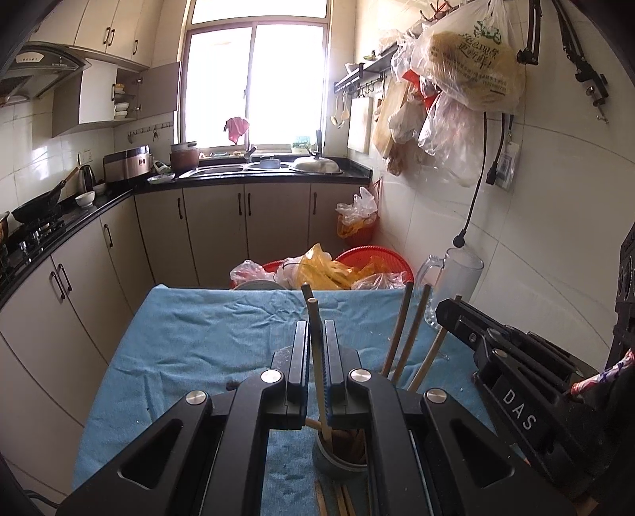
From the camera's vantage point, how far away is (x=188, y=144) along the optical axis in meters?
1.377

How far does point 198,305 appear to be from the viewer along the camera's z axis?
450 mm

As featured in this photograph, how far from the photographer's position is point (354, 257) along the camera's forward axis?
95.6 cm

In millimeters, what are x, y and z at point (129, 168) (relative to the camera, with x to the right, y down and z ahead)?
(-1106, -570, 1051)

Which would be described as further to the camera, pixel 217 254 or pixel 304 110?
pixel 304 110

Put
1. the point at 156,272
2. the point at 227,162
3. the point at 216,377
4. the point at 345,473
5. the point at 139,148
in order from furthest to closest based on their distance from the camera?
the point at 227,162
the point at 156,272
the point at 139,148
the point at 216,377
the point at 345,473

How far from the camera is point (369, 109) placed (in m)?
1.198

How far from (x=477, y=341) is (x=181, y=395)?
1.187 ft

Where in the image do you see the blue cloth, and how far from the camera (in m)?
(206, 341), 0.375 m

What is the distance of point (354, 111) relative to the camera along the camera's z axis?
1.384 meters

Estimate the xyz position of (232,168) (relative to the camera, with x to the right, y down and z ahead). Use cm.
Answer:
(-53.5, -61.5, 142.2)

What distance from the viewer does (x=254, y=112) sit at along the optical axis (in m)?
1.598

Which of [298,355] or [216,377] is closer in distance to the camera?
[298,355]

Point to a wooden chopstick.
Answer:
[314, 318]

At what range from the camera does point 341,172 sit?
4.556 ft

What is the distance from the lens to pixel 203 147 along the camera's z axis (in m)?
1.672

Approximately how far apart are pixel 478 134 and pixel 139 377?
89.4 cm

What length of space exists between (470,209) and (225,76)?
1934 millimetres

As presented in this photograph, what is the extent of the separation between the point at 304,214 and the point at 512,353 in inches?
53.91

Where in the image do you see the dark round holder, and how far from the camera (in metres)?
(340,463), 0.162 metres
